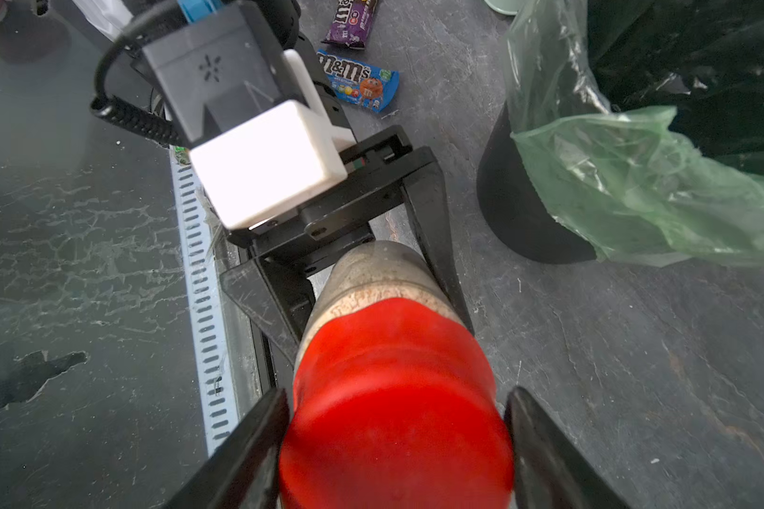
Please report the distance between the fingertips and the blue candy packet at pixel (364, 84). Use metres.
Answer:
0.39 metres
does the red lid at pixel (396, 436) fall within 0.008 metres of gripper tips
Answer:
no
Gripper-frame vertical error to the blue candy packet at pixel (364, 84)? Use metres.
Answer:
up 0.05 metres
